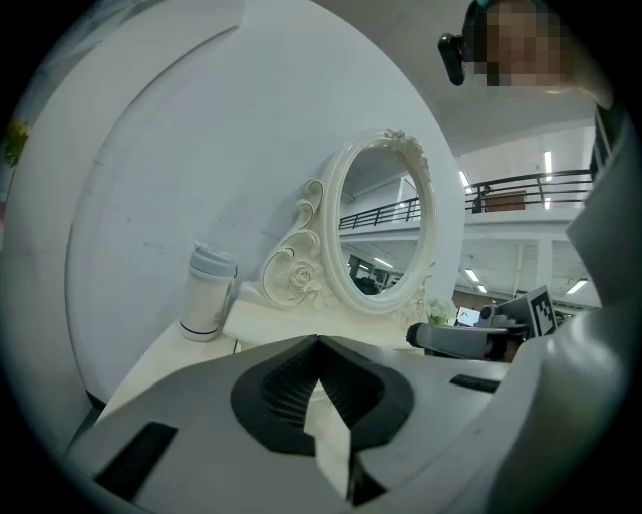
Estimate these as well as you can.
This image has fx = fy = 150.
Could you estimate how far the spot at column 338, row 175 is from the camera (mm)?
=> I'd estimate 367 mm.
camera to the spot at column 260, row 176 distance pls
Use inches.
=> I'd say 14 in.
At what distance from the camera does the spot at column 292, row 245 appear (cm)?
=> It's 35 cm away.
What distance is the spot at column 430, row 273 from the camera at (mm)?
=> It's 577 mm away.
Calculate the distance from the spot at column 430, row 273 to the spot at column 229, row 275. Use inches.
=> It's about 29 in.
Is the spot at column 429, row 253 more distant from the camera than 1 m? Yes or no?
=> no
